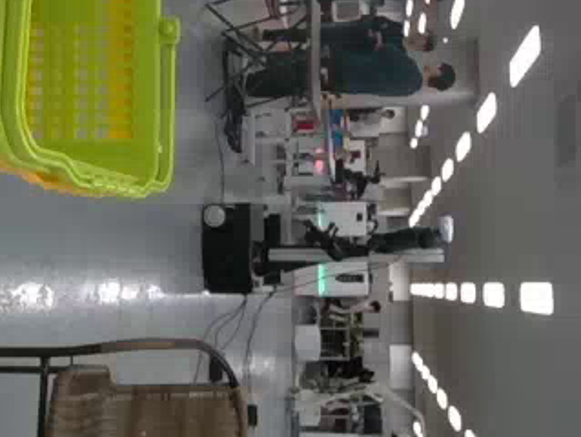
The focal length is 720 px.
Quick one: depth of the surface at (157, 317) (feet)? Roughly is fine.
12 feet

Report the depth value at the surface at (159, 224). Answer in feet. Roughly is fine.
12 feet

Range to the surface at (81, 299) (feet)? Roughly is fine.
9 feet

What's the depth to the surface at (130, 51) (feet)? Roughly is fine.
2 feet

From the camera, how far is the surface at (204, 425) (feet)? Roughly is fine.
6 feet

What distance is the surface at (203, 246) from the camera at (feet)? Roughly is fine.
15 feet

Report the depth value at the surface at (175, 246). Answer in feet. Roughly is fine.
13 feet

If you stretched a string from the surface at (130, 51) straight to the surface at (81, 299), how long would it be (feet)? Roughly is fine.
7 feet

